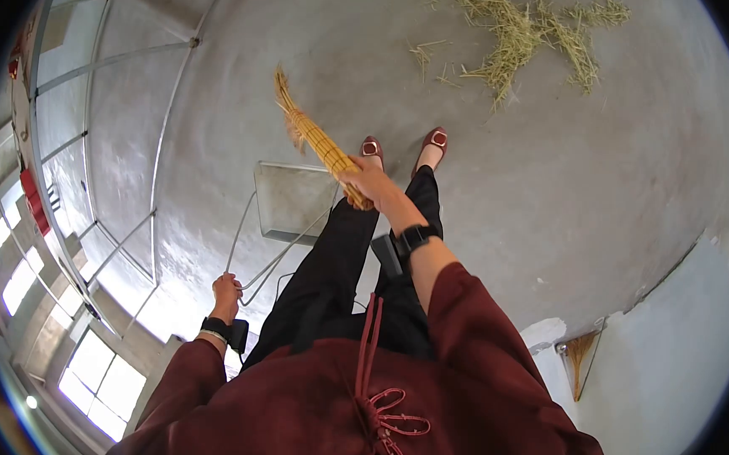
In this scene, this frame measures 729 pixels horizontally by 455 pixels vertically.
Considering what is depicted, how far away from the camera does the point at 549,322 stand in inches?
59.26

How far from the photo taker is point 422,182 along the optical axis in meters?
0.830

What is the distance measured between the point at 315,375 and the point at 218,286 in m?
0.427

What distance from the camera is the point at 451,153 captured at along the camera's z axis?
90.2cm

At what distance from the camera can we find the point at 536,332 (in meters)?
1.621

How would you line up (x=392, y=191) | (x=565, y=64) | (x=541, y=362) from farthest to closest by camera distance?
(x=541, y=362) → (x=565, y=64) → (x=392, y=191)

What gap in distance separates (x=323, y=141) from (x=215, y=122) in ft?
2.578

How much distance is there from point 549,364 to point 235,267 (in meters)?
2.710

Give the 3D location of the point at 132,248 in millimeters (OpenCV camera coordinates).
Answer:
(-2263, 240, 1748)

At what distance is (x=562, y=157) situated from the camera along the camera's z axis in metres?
0.827

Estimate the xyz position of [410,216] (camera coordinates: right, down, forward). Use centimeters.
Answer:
(7.1, -1.7, 39.6)

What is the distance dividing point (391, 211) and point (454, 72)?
2.161ft

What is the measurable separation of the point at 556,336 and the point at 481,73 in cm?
210.4

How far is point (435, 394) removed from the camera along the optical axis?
0.190 metres

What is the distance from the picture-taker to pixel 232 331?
438 mm

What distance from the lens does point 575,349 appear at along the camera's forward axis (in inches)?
61.14

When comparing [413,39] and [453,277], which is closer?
[453,277]

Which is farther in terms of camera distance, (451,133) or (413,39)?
(451,133)

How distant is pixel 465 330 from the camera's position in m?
0.274

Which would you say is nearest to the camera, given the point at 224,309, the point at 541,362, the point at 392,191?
the point at 392,191

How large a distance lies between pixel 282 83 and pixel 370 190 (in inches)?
21.18

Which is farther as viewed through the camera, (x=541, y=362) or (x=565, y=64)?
(x=541, y=362)

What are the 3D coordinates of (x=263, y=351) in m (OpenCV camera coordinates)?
(-0.185, 0.230, 0.410)
